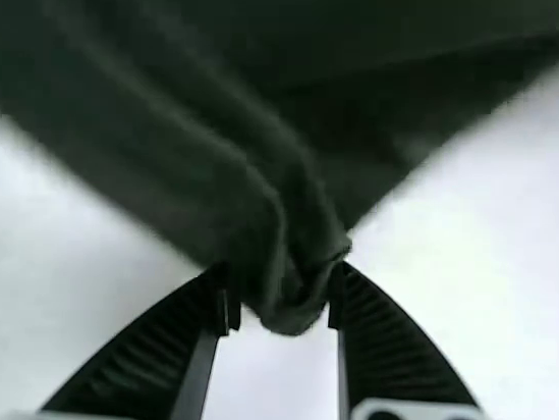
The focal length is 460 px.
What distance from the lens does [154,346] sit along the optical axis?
0.315 feet

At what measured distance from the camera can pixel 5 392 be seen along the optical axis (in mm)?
163

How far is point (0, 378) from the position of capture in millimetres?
161

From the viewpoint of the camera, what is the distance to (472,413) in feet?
0.257

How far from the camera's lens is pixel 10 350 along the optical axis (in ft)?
0.513

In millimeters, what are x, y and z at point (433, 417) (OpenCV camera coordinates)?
(25, 34, 77)

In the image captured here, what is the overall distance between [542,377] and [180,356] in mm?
135

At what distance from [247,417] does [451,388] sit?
0.102 metres

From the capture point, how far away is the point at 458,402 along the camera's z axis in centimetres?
8.2

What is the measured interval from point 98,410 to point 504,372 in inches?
5.49

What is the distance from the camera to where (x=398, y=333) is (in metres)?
0.100

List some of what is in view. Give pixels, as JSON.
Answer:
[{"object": "black shirt", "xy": [242, 150]}]

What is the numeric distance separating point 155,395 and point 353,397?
3.6cm

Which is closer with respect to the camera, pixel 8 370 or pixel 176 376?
pixel 176 376

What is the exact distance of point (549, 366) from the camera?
0.162 metres

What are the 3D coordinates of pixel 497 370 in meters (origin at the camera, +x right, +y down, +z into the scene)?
(0.075, 0.056, 0.163)
